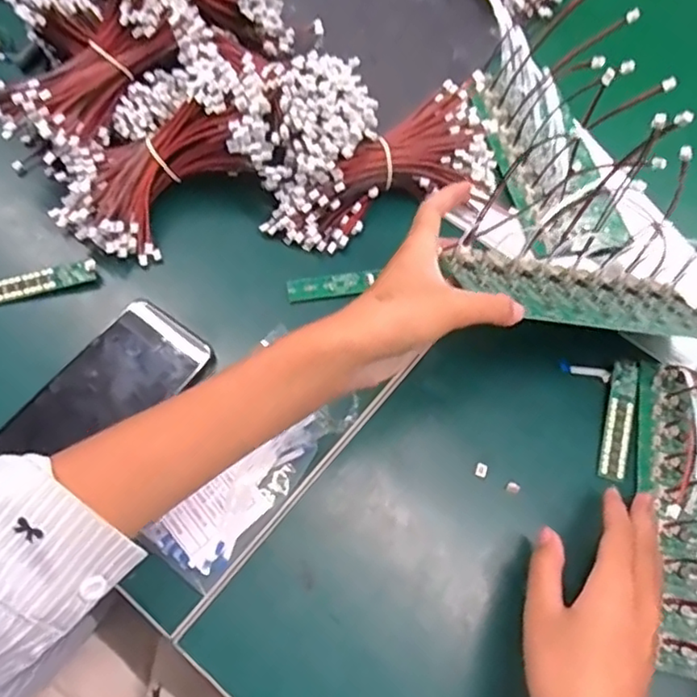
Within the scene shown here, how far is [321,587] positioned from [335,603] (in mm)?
12

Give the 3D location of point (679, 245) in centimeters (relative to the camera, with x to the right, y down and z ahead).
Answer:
(23.9, -7.4, 44.9)

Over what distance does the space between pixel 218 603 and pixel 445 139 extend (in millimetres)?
359

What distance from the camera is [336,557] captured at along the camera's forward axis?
373 millimetres

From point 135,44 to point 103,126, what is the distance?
0.063 meters

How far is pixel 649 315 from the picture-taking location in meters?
0.412

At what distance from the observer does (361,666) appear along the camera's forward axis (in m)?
0.355

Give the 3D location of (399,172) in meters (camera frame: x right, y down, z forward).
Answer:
(0.039, -0.133, 0.471)

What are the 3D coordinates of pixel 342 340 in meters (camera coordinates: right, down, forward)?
(-0.003, -0.004, 0.314)

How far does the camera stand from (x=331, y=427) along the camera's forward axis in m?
0.397

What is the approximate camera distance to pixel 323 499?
38.7 centimetres

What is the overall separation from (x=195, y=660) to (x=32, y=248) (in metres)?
0.308

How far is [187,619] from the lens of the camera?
1.170ft

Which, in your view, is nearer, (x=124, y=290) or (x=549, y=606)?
(x=549, y=606)

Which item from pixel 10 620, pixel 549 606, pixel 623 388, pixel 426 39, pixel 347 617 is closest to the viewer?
pixel 10 620

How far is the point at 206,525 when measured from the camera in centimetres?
37.6

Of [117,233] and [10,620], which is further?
[117,233]

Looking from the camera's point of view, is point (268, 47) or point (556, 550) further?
point (268, 47)

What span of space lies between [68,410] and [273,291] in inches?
6.24

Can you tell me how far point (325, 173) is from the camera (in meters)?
0.450

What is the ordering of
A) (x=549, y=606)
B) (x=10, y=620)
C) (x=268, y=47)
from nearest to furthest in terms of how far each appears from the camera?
(x=10, y=620)
(x=549, y=606)
(x=268, y=47)

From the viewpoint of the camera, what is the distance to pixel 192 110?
439mm

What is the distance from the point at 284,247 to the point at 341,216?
49mm
